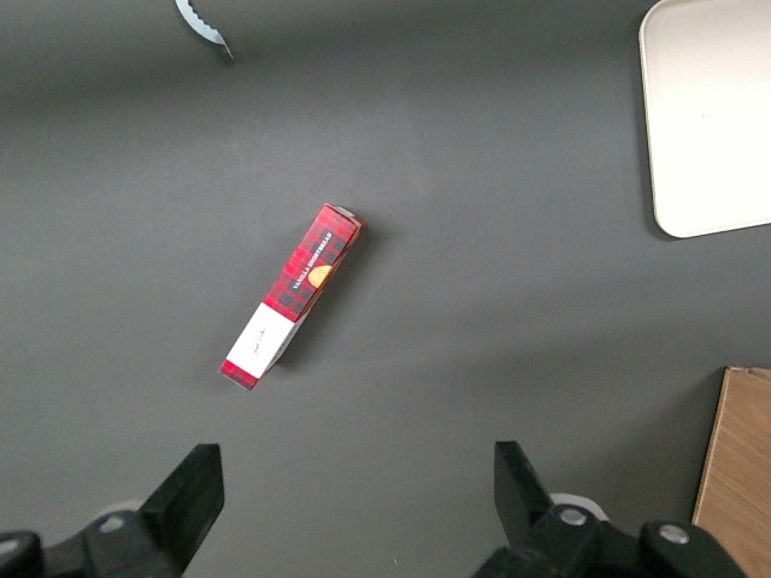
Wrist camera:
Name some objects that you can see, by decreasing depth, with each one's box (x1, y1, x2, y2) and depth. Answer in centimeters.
1. white tray: [640, 0, 771, 237]; 50.3 cm
2. red and white box: [219, 205, 364, 390]; 45.6 cm

